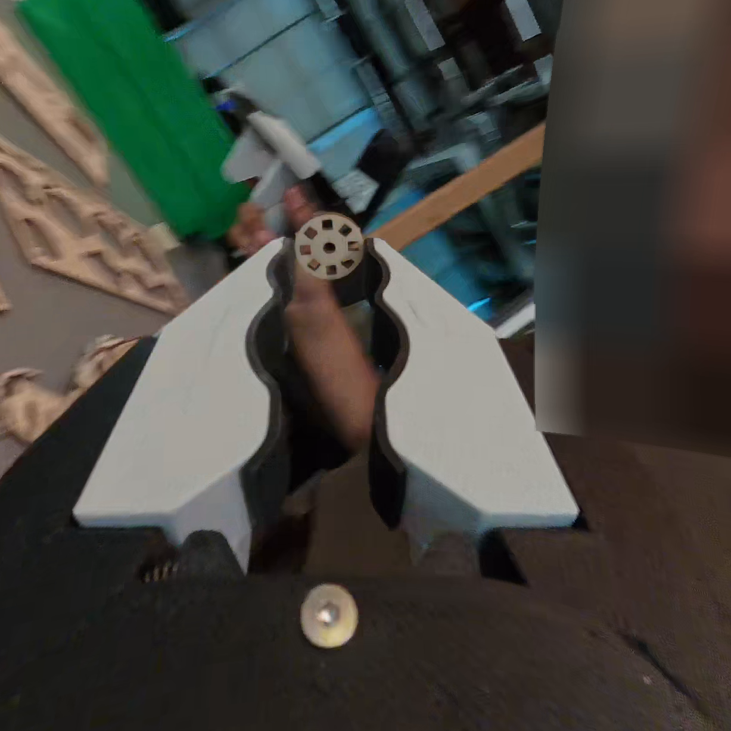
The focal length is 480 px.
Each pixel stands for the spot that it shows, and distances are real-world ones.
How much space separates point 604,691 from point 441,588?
16mm

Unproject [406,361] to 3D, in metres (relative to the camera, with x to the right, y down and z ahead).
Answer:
(0.007, -0.001, 0.092)

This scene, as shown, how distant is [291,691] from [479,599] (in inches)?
0.83

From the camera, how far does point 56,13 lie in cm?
38.8

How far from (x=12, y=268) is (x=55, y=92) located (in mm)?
260

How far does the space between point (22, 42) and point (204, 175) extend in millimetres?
183

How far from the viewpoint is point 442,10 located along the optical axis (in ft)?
12.82

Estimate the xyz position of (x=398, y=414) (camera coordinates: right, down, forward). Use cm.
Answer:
(0.5, 0.7, 8.1)

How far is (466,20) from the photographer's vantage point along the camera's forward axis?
155.83 inches

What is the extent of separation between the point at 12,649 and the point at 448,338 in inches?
3.02

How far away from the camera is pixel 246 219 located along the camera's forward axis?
395 mm

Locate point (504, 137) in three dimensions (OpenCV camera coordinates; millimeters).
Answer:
(1205, -1985, 3962)

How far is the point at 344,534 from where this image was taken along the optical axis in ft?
1.02

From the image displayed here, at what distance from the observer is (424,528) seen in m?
0.08

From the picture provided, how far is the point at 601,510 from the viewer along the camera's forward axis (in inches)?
2.78

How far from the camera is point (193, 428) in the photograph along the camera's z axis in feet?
0.25

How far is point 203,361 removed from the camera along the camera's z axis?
88 millimetres
